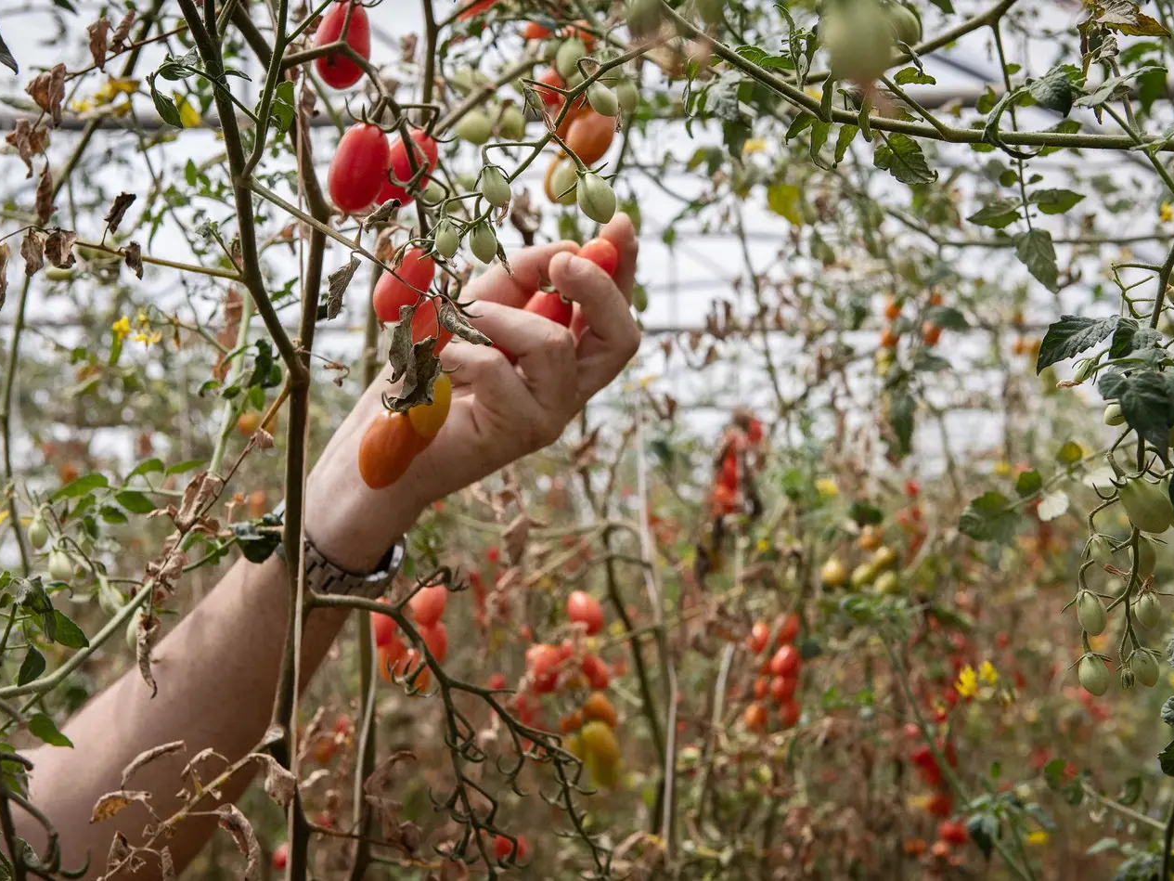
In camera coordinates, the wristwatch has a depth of 0.771 meters.
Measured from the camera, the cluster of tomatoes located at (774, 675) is 1.281 meters away.
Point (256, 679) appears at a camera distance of 0.796 meters.
